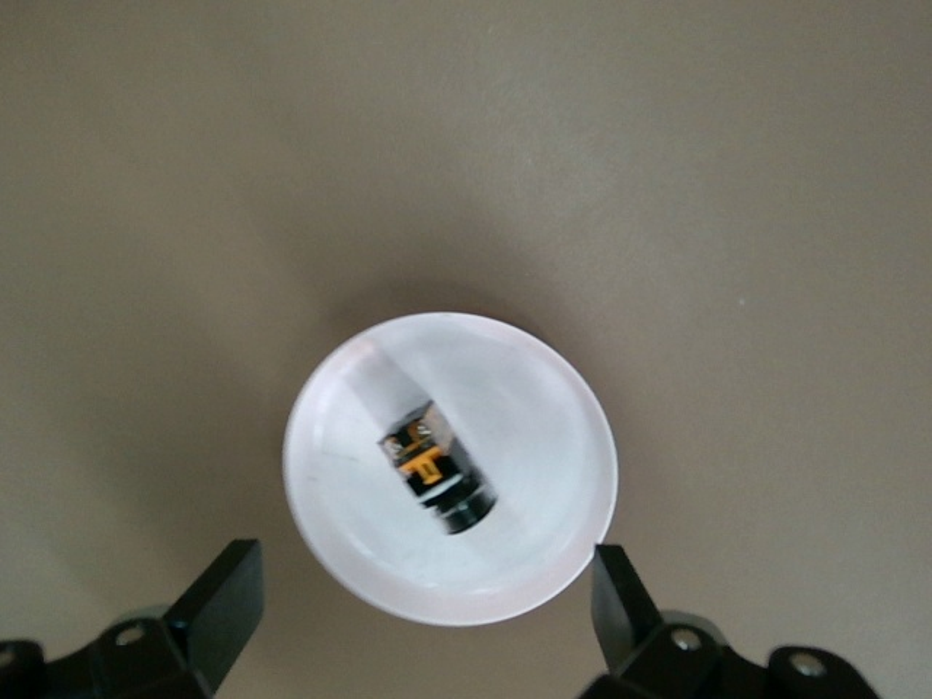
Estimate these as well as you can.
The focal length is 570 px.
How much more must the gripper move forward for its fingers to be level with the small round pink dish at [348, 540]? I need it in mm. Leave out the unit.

156

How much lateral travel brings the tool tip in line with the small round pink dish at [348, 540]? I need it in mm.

58 to the left

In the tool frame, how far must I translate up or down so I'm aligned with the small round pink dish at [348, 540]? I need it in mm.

68 down

